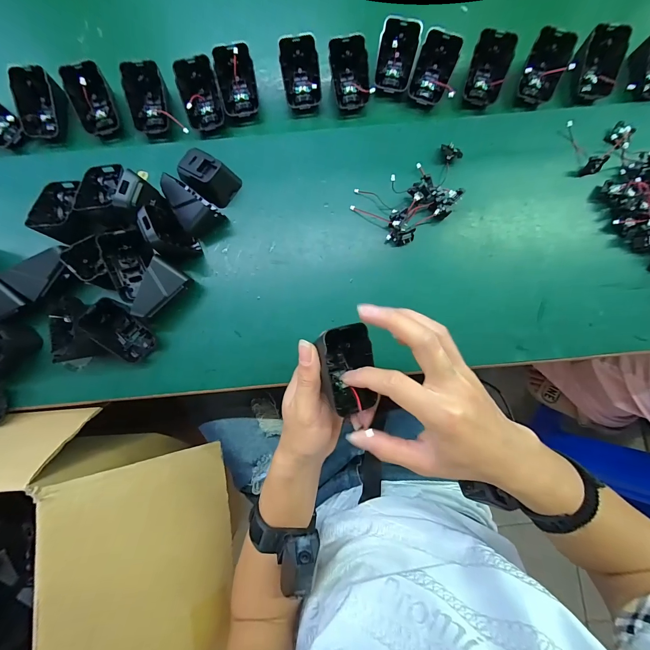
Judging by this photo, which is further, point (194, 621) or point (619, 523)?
point (194, 621)

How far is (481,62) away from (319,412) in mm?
445

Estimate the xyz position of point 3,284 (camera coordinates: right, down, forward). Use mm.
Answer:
(-331, -42, 317)

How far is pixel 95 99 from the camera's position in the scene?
1.177 feet

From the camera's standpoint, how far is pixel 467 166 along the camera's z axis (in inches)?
14.31

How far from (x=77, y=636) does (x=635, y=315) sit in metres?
0.654

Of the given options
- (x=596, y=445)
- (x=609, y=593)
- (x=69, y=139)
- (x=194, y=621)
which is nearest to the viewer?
(x=609, y=593)

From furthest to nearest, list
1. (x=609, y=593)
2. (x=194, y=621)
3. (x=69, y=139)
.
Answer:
1. (x=69, y=139)
2. (x=194, y=621)
3. (x=609, y=593)

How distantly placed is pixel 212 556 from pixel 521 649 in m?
0.313

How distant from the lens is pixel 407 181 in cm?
35.8

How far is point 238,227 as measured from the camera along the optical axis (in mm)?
363

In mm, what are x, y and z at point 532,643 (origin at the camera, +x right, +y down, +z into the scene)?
(147, 225, 218)

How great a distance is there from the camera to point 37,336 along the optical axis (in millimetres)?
346

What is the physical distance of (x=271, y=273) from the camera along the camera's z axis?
1.171 ft

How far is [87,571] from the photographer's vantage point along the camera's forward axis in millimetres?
288

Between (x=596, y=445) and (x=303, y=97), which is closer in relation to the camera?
(x=303, y=97)

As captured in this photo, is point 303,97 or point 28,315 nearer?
point 28,315

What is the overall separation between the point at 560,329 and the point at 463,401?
22.6 cm

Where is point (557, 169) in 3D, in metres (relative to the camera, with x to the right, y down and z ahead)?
(0.282, -0.189, 0.373)

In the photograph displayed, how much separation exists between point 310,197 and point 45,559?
429mm

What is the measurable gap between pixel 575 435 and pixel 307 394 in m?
0.986

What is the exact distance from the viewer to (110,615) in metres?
0.295

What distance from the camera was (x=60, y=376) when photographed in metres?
0.351
